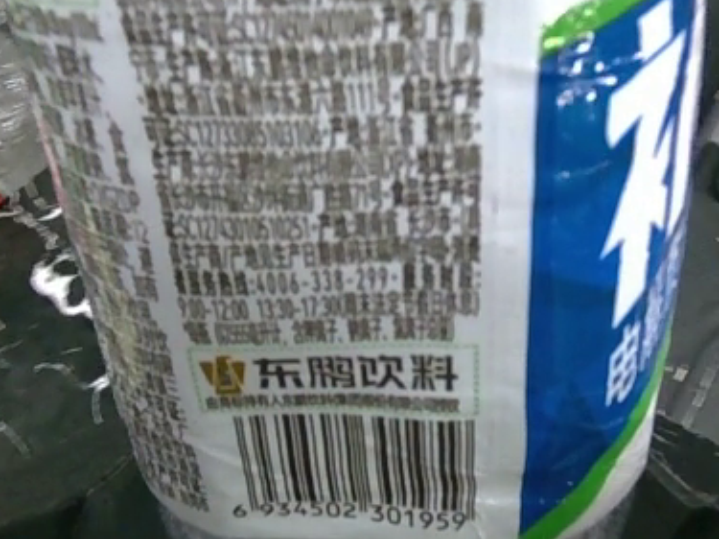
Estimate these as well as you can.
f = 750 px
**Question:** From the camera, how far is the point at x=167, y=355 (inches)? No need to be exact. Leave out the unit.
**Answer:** 3

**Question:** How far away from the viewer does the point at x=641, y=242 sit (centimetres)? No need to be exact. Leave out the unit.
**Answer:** 6

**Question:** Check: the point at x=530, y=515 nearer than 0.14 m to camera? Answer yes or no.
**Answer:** Yes.

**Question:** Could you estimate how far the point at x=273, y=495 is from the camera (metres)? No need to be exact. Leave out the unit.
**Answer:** 0.07

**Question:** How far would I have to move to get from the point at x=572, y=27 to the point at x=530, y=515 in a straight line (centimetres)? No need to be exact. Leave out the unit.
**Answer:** 5

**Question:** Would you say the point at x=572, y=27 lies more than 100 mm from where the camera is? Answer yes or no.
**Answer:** No.

